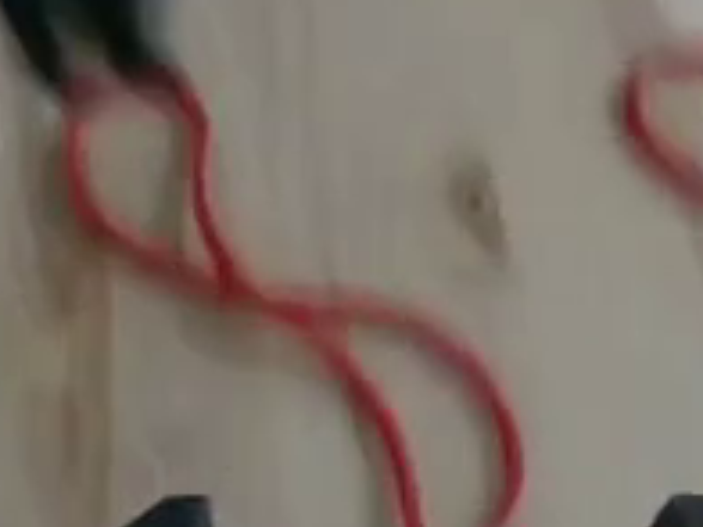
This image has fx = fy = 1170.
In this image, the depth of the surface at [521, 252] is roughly 190 millimeters.
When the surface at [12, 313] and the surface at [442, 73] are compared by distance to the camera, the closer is the surface at [12, 313].
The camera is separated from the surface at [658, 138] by 206 millimeters.
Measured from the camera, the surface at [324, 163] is 194 millimeters away.
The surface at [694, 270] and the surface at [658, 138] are 27 millimeters apart.
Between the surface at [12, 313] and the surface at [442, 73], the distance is 85 millimeters.
